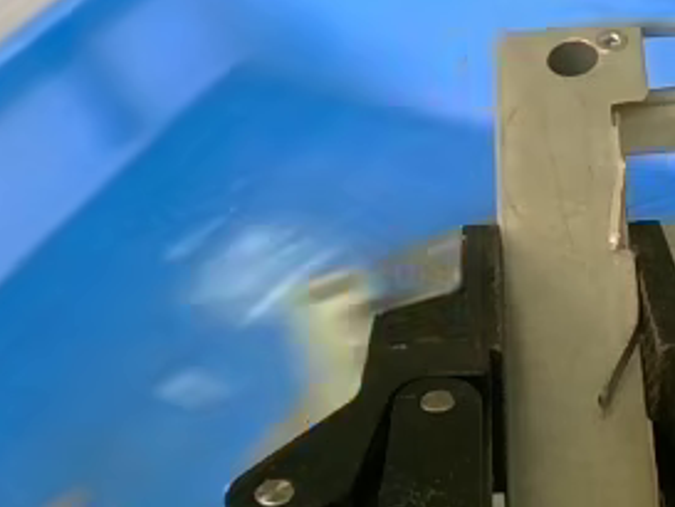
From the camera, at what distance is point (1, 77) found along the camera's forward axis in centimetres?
40.5

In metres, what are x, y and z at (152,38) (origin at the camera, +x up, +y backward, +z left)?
(0.086, -0.441, 0.072)

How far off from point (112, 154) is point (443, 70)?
0.449ft

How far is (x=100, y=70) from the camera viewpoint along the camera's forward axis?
0.430 m

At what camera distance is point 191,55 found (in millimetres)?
454

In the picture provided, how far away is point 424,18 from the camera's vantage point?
0.389 metres

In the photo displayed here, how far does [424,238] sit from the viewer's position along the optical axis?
36.8 cm

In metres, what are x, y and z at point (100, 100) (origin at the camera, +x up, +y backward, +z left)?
(0.060, -0.433, 0.090)

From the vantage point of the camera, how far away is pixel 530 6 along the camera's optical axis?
1.173ft

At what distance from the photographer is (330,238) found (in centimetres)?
38.4

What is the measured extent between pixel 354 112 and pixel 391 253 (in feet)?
0.272

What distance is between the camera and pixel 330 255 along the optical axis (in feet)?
1.243

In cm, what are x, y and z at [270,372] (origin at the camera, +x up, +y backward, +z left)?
(-3.8, -35.1, 2.0)

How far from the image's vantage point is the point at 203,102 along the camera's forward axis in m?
0.459
